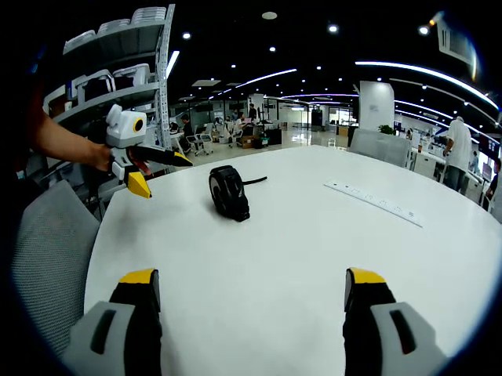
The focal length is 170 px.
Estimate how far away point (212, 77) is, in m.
4.407
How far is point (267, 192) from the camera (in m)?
0.401
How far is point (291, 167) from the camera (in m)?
0.578
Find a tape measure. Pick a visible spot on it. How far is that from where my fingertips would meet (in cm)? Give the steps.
Where the fingertips would meet: pixel (259, 269), depth: about 12.5 cm
Tape measure: pixel (228, 192), depth: about 28.8 cm
Ahead = object depth - fingertip depth = 28.8 - 12.5 = 16.3 cm
Right of the fingertips: about -4.9 cm
Down from the fingertips: about -6.5 cm
Straight-line distance = sqrt(ahead^2 + right^2 + down^2) = sqrt(16.3^2 + (-4.9)^2 + (-6.5)^2) = 18.2 cm
